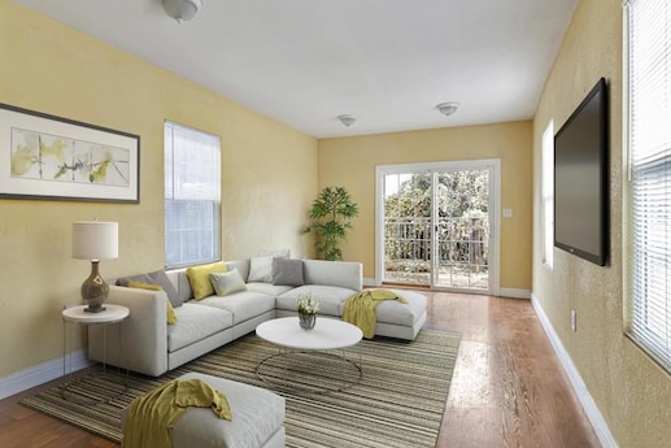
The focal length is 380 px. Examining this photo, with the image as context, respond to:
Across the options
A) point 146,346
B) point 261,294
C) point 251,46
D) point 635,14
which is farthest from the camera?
point 261,294

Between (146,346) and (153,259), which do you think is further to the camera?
(153,259)

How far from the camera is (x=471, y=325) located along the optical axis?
450cm

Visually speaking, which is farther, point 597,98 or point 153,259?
point 153,259

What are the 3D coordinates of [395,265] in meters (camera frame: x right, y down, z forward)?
(1.08, 0.77, 7.01)

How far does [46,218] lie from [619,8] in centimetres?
391

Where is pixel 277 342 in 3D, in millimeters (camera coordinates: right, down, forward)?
(-429, 864, 2745)

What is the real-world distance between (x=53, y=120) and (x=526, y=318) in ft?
17.5

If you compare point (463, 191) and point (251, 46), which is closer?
point (251, 46)

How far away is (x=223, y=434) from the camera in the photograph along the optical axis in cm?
158

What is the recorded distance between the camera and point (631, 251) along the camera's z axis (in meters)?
1.88

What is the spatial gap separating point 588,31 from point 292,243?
15.9 feet

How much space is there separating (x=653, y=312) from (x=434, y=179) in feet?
16.7

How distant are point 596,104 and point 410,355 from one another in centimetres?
238

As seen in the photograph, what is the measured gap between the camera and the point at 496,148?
6.26 m

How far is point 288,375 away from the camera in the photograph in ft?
9.88

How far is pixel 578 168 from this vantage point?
8.74 feet

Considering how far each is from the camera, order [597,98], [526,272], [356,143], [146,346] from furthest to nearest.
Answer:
1. [356,143]
2. [526,272]
3. [146,346]
4. [597,98]

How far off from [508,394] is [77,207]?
145 inches

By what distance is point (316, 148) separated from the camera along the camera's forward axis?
745cm

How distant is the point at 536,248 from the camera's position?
214 inches

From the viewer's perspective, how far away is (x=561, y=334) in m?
3.46

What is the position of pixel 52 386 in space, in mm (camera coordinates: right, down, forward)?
(-2130, 1222, 2772)
